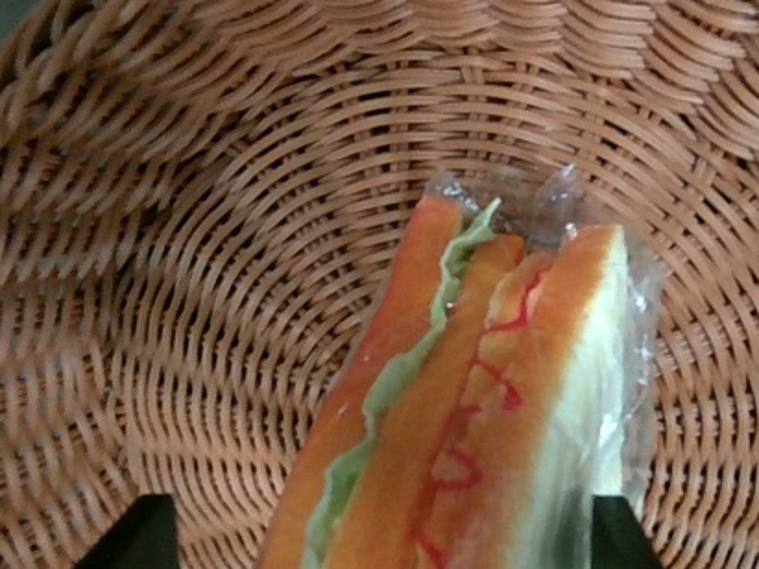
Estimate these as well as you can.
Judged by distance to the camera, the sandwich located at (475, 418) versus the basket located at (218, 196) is closer.
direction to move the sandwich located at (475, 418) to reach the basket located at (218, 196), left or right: left
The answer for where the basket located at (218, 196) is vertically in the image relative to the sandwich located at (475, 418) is up.
